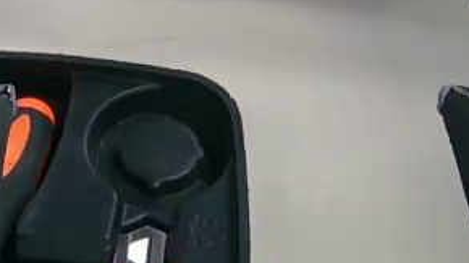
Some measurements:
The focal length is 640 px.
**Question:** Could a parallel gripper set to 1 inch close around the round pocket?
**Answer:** No

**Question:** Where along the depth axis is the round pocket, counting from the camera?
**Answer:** 9.9 inches

